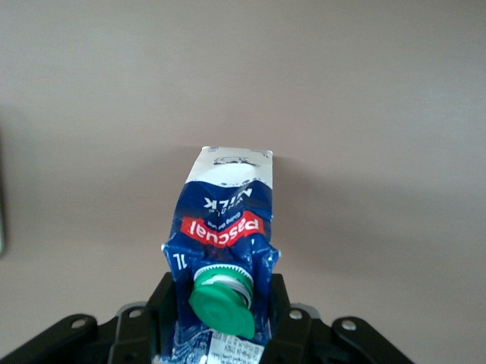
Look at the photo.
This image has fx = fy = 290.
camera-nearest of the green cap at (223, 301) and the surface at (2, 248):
The green cap at (223, 301)
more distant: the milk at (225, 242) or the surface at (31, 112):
The surface at (31, 112)
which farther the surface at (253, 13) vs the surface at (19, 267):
The surface at (19, 267)
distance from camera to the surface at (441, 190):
14.9 in
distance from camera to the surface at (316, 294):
16.2 in
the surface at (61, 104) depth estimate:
14.4 in
